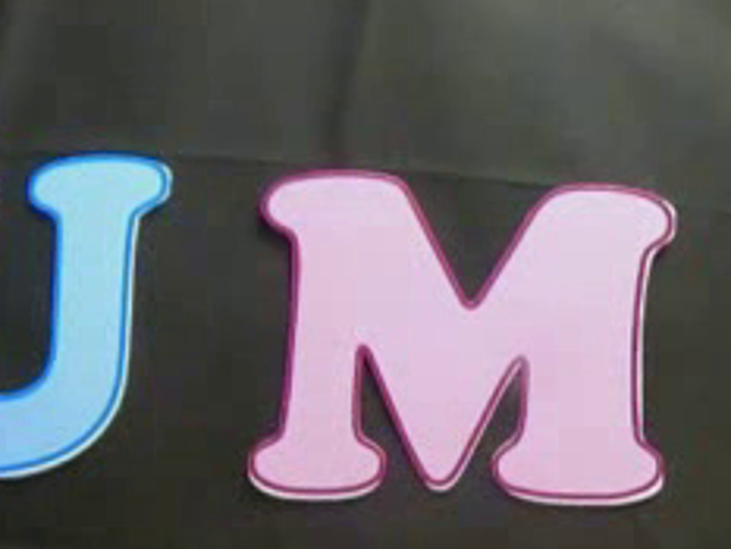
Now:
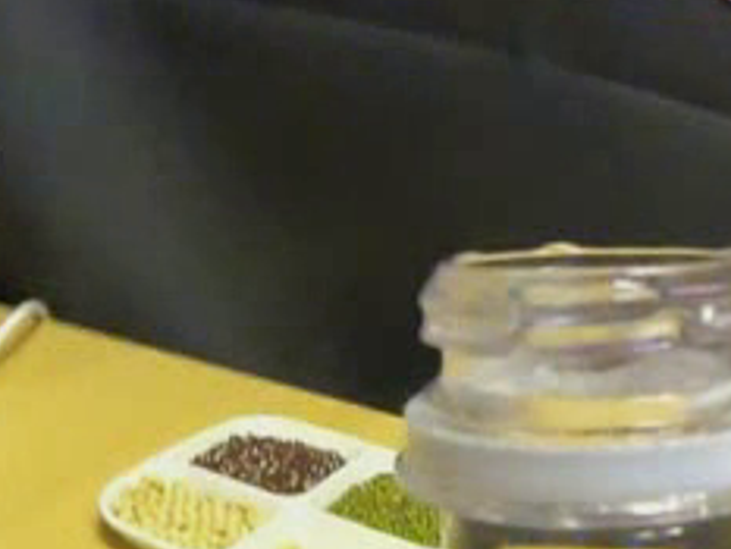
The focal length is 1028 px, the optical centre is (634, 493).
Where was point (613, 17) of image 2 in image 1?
[344, 520]
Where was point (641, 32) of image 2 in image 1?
[368, 528]
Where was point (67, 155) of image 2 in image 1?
out of view
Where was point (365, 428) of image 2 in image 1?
out of view
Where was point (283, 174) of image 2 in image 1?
out of view
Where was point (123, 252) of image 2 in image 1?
out of view
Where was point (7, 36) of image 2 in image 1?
out of view
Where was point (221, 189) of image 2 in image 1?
out of view
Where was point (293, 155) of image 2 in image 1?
out of view
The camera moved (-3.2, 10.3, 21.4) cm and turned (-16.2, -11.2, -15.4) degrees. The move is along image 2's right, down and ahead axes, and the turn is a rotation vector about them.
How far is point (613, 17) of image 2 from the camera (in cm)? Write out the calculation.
In image 1: (344, 520)
Lens distortion: too large to triangulate
Estimated depth ~ 59.7 cm
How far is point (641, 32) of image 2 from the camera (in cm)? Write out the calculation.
In image 1: (368, 528)
Lens distortion: too large to triangulate
Estimated depth ~ 60.1 cm
